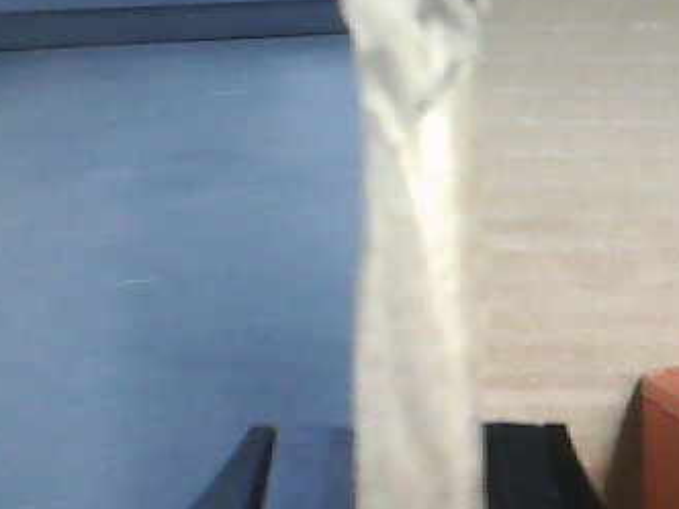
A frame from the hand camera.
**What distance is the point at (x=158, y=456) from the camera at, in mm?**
556 mm

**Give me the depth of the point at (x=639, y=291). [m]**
0.254 m

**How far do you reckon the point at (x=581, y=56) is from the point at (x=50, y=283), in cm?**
46.7 cm

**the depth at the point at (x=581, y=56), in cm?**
25.1 cm

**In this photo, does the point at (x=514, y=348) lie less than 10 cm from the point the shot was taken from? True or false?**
false

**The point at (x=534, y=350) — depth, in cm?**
25.2 cm

